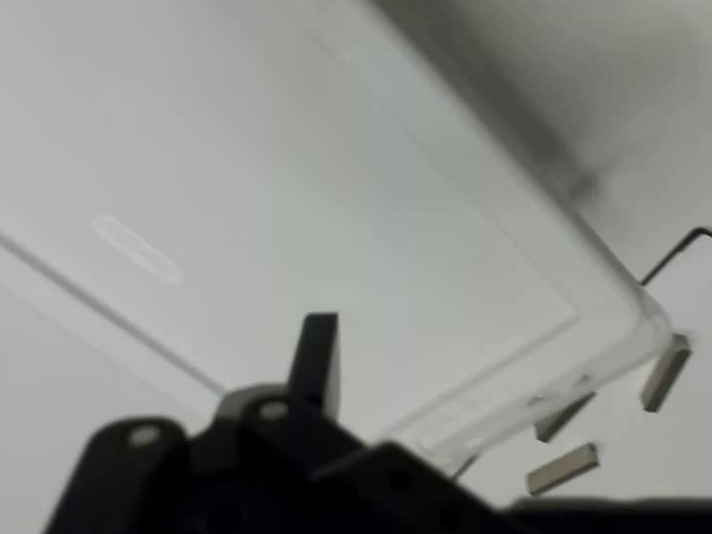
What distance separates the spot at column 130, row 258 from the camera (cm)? 29.3 centimeters
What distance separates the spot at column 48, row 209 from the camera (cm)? 28.4 centimeters
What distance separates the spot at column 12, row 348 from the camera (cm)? 51.9 centimeters
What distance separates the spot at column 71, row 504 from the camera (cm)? 9.6 centimeters
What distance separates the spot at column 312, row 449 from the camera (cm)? 10.6 centimeters
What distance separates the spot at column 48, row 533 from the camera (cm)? 9.1 centimeters
